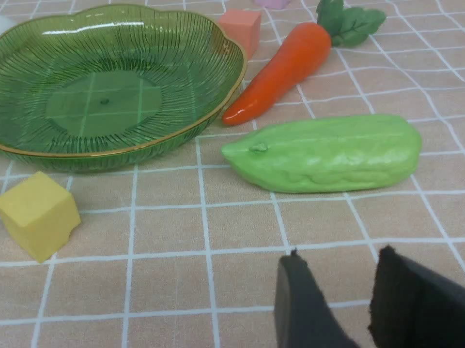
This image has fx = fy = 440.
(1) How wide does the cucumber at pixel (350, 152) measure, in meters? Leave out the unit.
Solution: 0.049
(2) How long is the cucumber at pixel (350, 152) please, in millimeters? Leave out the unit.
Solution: 118
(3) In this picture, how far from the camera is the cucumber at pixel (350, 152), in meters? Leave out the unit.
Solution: 0.274
